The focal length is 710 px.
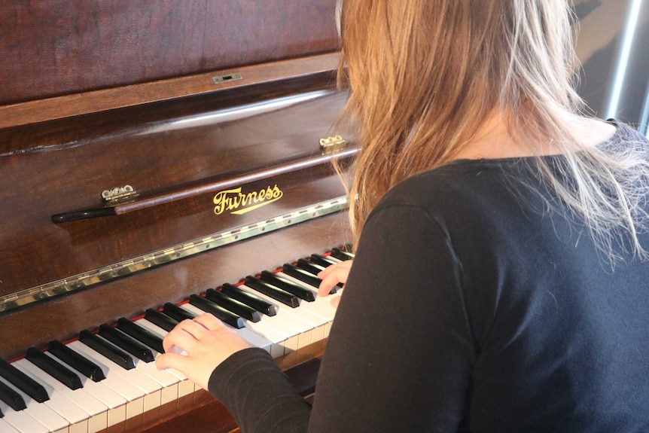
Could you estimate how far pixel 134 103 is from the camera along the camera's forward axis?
4.48 ft

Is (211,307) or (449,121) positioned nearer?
(449,121)

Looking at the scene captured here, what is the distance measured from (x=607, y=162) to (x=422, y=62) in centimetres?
27

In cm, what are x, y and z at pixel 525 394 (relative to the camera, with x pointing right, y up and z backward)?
(23, -20, -80)

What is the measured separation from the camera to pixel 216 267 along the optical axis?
158cm

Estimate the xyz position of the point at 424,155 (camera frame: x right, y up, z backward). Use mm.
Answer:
(126, 77, -898)

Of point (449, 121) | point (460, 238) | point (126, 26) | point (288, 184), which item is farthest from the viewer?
point (288, 184)

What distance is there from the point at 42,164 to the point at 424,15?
807mm

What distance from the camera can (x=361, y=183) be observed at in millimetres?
1006

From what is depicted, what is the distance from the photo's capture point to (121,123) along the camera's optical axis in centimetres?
142

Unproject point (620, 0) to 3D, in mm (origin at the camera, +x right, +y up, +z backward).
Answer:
(931, 681, -2234)

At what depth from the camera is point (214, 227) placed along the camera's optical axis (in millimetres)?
1572

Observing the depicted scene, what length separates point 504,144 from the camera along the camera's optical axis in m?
0.84

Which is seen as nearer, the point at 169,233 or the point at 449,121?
the point at 449,121

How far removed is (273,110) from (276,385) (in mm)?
837

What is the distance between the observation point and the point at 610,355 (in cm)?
84

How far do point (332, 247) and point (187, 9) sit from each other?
2.30 feet

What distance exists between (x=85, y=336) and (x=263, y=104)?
25.6 inches

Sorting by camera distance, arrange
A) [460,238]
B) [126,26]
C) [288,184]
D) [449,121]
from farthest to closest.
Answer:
1. [288,184]
2. [126,26]
3. [449,121]
4. [460,238]

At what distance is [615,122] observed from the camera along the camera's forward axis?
1046 mm

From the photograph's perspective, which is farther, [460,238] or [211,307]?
[211,307]

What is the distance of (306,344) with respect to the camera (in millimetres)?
1447

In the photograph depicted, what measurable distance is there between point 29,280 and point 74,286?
8 centimetres
